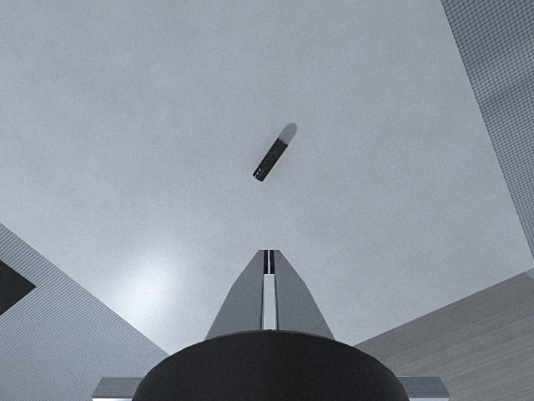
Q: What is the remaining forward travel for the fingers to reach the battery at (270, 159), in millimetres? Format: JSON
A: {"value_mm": 214}
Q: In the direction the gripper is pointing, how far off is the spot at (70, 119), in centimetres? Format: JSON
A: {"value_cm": 23.7}
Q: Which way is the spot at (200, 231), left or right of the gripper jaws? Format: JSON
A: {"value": "left"}
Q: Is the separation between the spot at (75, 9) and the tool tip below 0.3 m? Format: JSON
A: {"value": false}
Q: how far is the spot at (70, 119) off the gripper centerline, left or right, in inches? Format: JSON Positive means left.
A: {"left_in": 11.0}
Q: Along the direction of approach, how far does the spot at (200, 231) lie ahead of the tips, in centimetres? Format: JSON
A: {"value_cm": 23.2}
